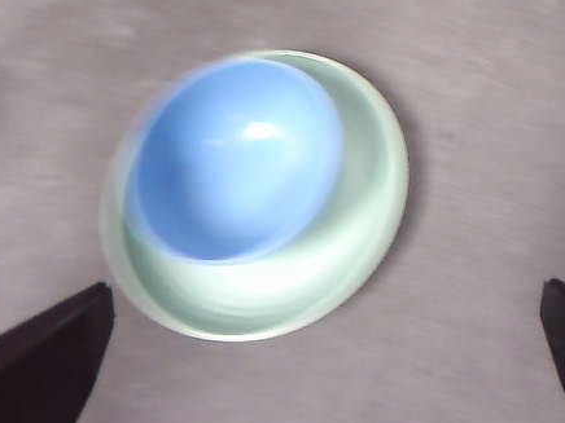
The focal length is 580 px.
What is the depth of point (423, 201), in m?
0.374
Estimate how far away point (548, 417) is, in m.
0.312
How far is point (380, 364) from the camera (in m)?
0.343
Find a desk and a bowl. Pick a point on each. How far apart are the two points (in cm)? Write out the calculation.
Desk: pixel (524, 7), depth ≈ 40.8 cm
Bowl: pixel (240, 161), depth ≈ 41.4 cm
Gap in the image plane ≈ 22.6 cm
Depth gap = 41.4 - 40.8 = 0.6 cm
Distance = √(gap in the image plane² + depth gap²) = √(22.6² + 0.6²) = 22.6 cm
